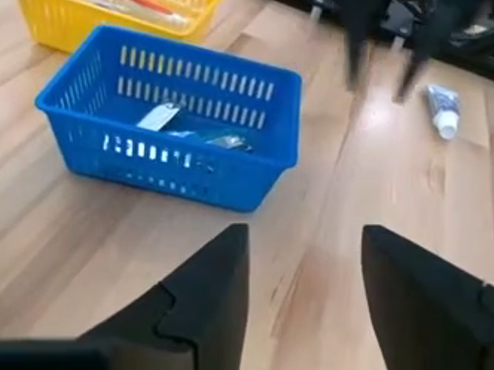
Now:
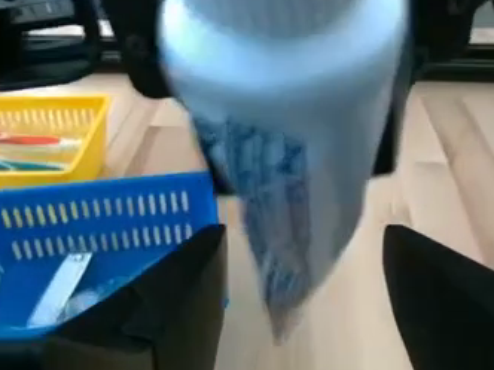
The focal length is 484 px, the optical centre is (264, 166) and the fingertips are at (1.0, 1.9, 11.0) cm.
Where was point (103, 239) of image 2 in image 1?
[191, 101]
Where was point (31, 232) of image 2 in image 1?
[138, 74]
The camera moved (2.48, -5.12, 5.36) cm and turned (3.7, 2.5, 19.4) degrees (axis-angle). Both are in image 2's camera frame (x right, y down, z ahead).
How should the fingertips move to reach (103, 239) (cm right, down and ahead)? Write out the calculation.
Match in image 1: (191, 101)
Lens distortion: small
Without the rotation = (191, 101) rotated by (-3.7, -2.5, -19.4) degrees = (158, 163)
Parallax in y = 163 - 239 = -76 px
Pixels from centre = 163 - 166 = -3 px
Depth = (focal length × move down - pixels from centre × move ahead) / parallax = (484 × (-5.12) - (-3) × 5.36) / (-76) = (-2478.08 - (-16.08)) / (-76) = -2462 / (-76) = 32.4 cm
Right of the camera = (x - centre x) × depth / focal length = (103 - 264) × 32.4 / 484 = -10.8 cm
Down from the camera = (y - centre y) × depth / focal length = (239 - 166) × 32.4 / 484 = 4.9 cm
From the fingertips = (right, down, depth) - fingertips = (-10.8, 4.9, 32.4) - (1.0, 1.9, 11.0) = (-11.8, 3.0, 21.4) cm
If I closed now, would that point be between the fingertips? no
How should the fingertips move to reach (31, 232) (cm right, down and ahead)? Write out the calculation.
Match in image 1: (138, 74)
Lens distortion: small
Without the rotation = (138, 74) rotated by (-3.7, -2.5, -19.4) degrees = (98, 155)
Parallax in y = 155 - 232 = -77 px
Pixels from centre = 155 - 166 = -11 px
Depth = (focal length × move down - pixels from centre × move ahead) / parallax = (484 × (-5.12) - (-11) × 5.36) / (-77) = (-2478.08 - (-58.96)) / (-77) = -2419.12 / (-77) = 31.4 cm
Right of the camera = (x - centre x) × depth / focal length = (31 - 264) × 31.4 / 484 = -15.1 cm
Down from the camera = (y - centre y) × depth / focal length = (232 - 166) × 31.4 / 484 = 4.3 cm
From the fingertips = (right, down, depth) - fingertips = (-15.1, 4.3, 31.4) - (1.0, 1.9, 11.0) = (-16.1, 2.4, 20.4) cm
If I closed now, would that point be between the fingertips? no
